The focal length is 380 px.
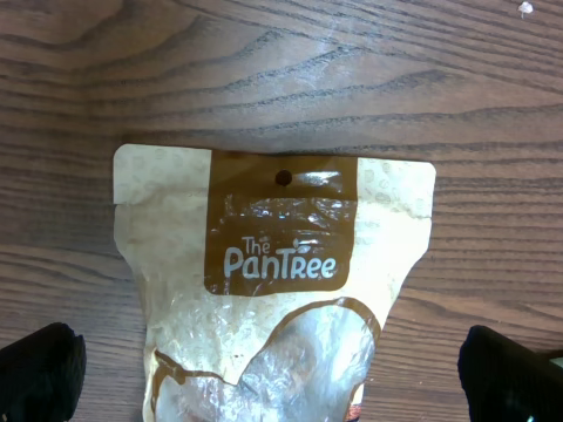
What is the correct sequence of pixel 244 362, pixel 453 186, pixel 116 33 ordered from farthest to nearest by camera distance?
pixel 453 186 > pixel 244 362 > pixel 116 33

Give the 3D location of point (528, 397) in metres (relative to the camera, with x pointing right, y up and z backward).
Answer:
(0.046, -0.035, -0.073)

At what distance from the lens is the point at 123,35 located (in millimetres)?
161

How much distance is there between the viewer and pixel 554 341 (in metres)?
0.262

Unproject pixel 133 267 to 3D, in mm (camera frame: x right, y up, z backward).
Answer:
(-71, -27, -177)

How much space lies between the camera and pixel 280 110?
18.2 cm

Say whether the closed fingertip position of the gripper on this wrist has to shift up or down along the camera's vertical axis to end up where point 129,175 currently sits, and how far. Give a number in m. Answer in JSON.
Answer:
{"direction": "up", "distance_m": 0.050}

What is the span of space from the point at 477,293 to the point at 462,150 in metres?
0.092

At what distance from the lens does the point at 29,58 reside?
0.158m

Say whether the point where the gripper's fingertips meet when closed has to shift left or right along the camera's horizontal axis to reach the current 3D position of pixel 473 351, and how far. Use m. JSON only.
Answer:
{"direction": "right", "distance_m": 0.051}

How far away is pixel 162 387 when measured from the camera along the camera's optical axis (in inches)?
7.94

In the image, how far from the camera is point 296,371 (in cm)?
19.7

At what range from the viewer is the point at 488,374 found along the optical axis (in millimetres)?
84

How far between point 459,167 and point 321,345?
119mm

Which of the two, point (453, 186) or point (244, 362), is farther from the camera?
point (453, 186)

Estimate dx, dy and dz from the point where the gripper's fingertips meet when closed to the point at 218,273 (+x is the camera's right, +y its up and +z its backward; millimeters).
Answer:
(-22, 5, -76)

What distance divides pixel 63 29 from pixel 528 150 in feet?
0.772

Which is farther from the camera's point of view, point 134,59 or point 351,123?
point 351,123

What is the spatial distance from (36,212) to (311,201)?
0.134 metres

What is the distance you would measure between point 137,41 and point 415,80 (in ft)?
0.428

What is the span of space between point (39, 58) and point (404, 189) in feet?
0.582

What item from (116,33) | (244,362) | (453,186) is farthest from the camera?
(453,186)

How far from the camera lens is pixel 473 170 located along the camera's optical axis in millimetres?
209

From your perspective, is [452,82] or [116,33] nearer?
[116,33]

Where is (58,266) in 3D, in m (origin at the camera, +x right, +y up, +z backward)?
(-0.116, -0.029, -0.191)

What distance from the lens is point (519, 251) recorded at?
0.761 ft

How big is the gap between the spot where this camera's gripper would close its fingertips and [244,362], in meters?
0.099
